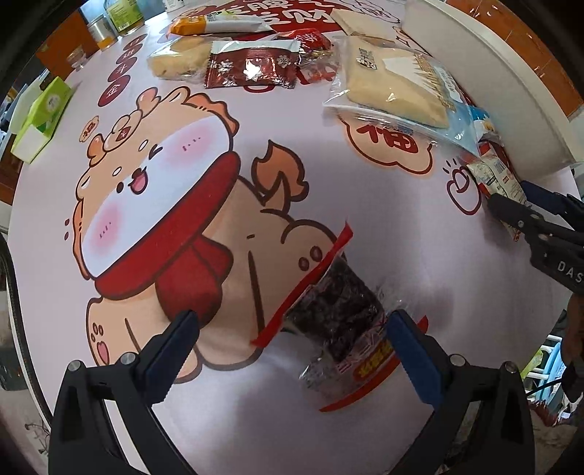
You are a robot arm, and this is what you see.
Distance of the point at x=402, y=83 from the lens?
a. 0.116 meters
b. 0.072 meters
a
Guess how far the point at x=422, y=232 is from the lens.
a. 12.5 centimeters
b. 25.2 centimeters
a
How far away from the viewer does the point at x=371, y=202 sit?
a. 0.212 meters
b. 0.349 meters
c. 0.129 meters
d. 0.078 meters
c
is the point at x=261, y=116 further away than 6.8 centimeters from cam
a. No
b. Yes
b
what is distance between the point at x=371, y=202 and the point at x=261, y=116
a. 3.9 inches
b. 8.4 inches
a
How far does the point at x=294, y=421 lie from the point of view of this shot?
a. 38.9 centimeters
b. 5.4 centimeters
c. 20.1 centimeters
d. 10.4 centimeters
d
